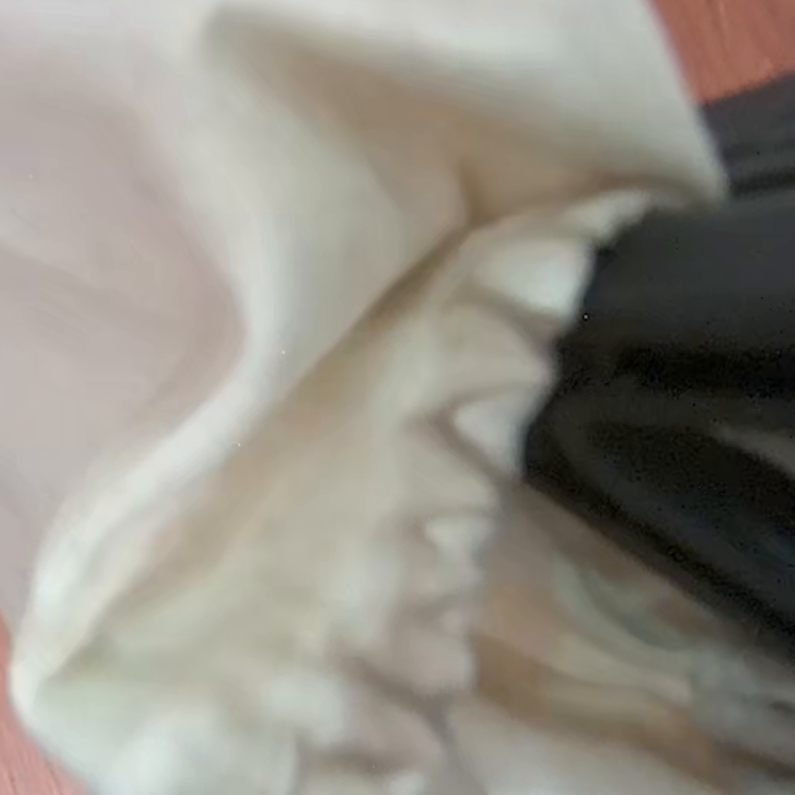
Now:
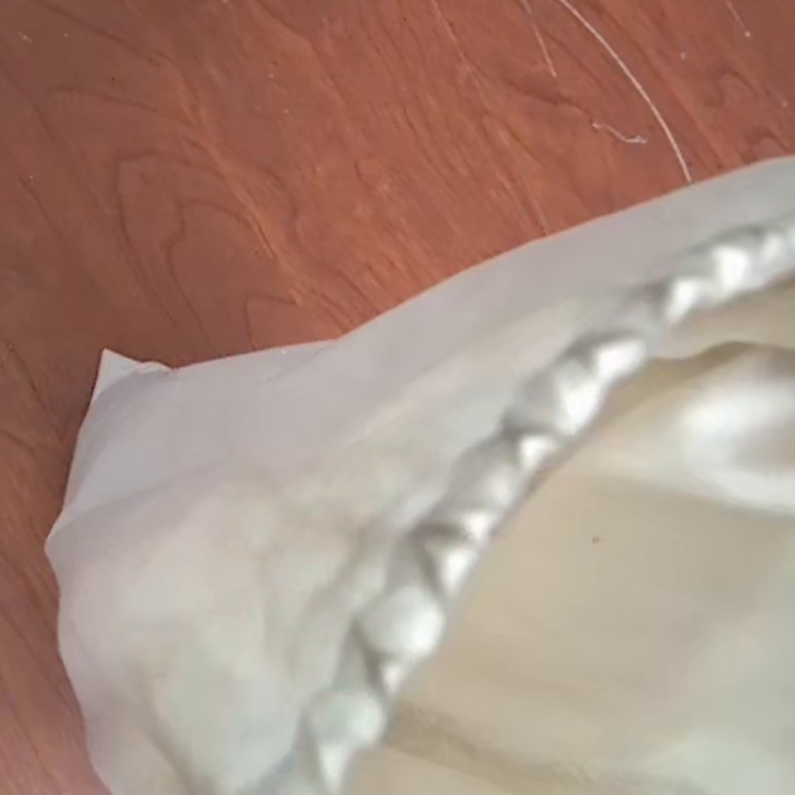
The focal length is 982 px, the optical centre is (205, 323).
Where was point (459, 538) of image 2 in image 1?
moved
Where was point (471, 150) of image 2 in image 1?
out of view
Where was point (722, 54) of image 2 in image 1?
out of view
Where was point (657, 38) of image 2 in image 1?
out of view
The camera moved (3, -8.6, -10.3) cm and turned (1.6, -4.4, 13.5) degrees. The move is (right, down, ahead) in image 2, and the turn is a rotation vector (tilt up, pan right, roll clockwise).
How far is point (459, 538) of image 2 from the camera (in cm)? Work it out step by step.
In image 1: it moved, so can't triangulate
Estimated depth ≈ 9.1 cm
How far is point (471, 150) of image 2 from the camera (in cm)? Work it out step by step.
In image 1: out of view, so can't triangulate
Estimated depth ≈ 43.2 cm
